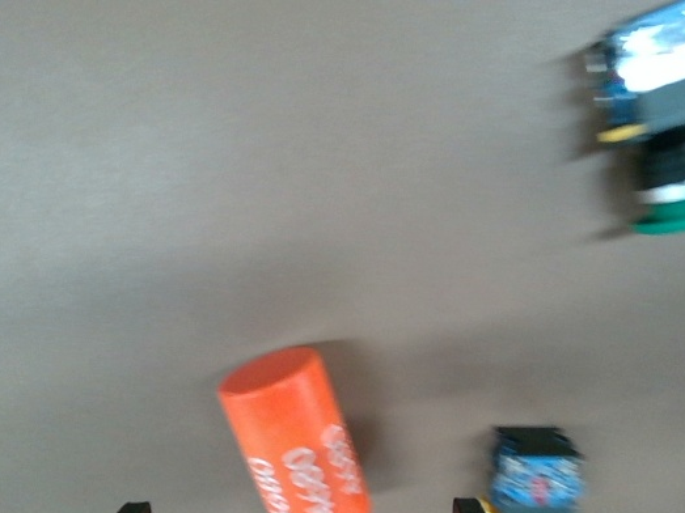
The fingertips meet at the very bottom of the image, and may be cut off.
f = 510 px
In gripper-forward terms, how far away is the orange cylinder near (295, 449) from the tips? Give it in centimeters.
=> 4.7 cm
